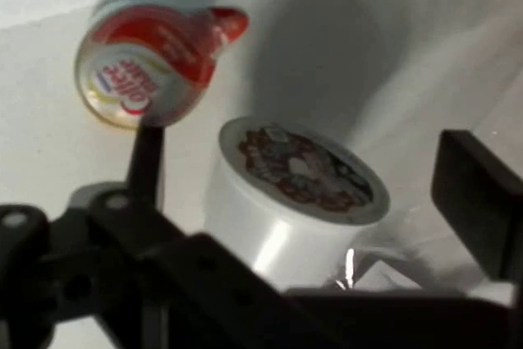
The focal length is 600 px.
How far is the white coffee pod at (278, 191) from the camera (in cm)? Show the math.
Physical size ≈ 4.2 cm
Opposite edges: (218, 144), (348, 247)
Size in pixels = sqrt((348 - 218)^2 + (247 - 144)^2) = 166 px
Depth = focal length * physical size / size in pixels = 600 * 4.2 / 166 = 15.2 cm
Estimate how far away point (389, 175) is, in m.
0.20
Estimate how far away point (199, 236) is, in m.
0.10
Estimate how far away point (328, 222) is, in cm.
14.6
